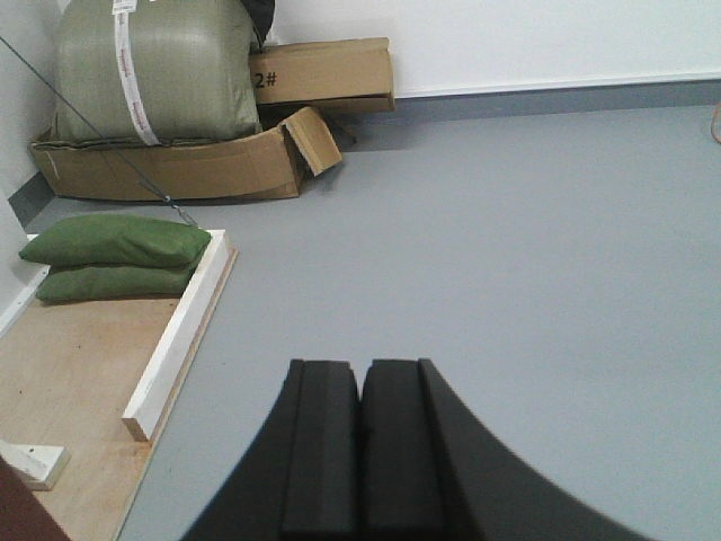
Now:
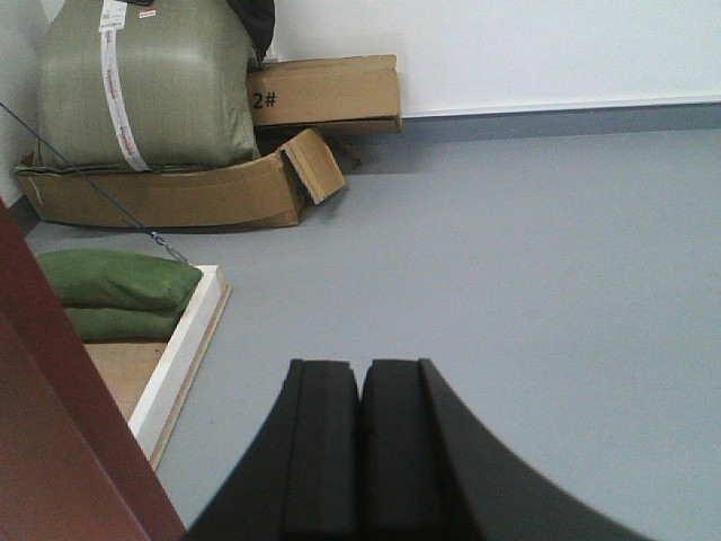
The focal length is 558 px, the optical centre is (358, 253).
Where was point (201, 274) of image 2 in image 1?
[210, 237]
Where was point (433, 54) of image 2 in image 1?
[423, 37]
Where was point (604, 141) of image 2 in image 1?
[584, 119]
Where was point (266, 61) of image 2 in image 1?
[266, 44]
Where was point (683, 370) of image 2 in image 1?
[646, 312]
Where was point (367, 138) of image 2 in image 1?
[362, 117]
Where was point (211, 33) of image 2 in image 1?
[216, 15]
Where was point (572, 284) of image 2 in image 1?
[550, 243]
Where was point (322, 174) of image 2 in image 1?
[320, 148]
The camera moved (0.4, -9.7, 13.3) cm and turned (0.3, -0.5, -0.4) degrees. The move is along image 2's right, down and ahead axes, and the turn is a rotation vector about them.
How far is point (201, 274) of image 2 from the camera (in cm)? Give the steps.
Same point in image 1: (210, 237)
Lens distortion: small
Corrected for the turn = (210, 237) rotated by (-0.3, 0.5, 0.4) degrees = (215, 239)
Parallax in y = 239 - 274 = -35 px
Pixels from centre = 239 - 253 = -14 px
Depth = (focal length * move down - pixels from centre * move ahead) / parallax = (558 * (-9.7) - (-14) * 13.3) / (-35) = (-5412.6 - (-186.2)) / (-35) = -5226.4 / (-35) = 149.3 cm
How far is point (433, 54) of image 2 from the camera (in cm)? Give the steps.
Same point in image 1: (423, 37)
Lens distortion: small
Corrected for the turn = (423, 37) rotated by (-0.3, 0.5, 0.4) degrees = (429, 41)
Parallax in y = 41 - 54 = -13 px
Pixels from centre = 41 - 253 = -212 px
Depth = (focal length * move down - pixels from centre * move ahead) / parallax = (558 * (-9.7) - (-212) * 13.3) / (-13) = (-5412.6 - (-2819.6)) / (-13) = -2593 / (-13) = 199.5 cm
